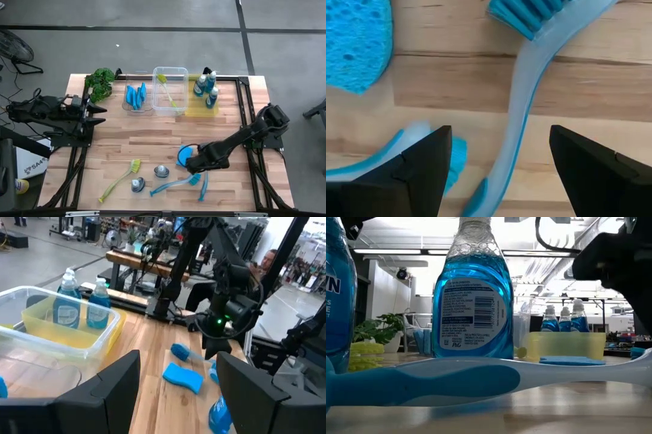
1. By how much, and which way, is the blue brush at <533, 76> off to the side of the gripper? [centimetres]
2.1 right
2. Distance, please: fingertips to the sponge at <328, 25>. [centimetres] Just the number.
10.5
3. How far is the blue brush at <533, 76> beyond where the jaws currently end, along the gripper axis? [centimetres] Just the number.
3.7
4. In the image seen by the wrist camera, must the arm shift upward or downward to aim at the blue brush at <533, 76>?
up
